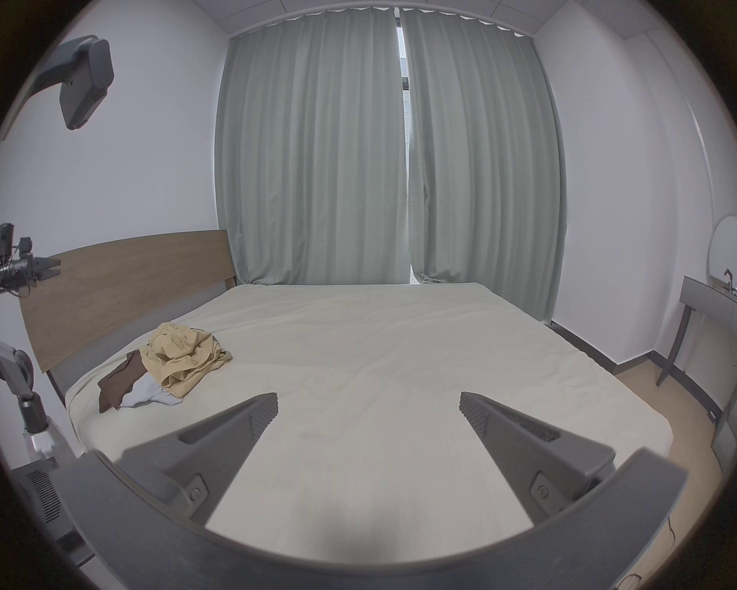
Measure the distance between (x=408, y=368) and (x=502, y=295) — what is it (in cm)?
129.1

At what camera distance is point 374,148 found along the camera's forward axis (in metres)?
1.179

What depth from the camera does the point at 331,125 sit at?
3.741 ft

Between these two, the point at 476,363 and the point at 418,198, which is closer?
the point at 476,363

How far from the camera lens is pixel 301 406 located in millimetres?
416

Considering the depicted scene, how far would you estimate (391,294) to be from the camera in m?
1.218

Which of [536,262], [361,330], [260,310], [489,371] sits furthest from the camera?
[536,262]

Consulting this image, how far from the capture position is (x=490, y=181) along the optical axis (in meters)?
1.177

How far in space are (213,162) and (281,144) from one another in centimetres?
62.2

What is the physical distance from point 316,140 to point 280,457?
1.641 m

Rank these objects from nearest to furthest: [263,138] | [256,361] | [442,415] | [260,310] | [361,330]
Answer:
[442,415], [256,361], [361,330], [260,310], [263,138]

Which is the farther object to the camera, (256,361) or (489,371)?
(256,361)

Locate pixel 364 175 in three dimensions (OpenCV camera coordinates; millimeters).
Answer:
(-28, -829, 1251)

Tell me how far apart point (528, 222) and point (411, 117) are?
1148 millimetres

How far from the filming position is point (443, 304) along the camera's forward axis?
3.371ft

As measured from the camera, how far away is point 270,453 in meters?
0.293

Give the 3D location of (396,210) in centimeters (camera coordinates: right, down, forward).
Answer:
(19.5, -58.4, 130.4)

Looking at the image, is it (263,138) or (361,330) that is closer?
(361,330)

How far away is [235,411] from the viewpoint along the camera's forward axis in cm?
6.7

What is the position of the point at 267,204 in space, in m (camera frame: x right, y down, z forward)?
(-0.755, -0.680, 1.324)

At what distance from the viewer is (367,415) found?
0.389 meters

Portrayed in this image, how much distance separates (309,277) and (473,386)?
4.384 feet

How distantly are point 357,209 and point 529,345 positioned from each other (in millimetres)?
1266
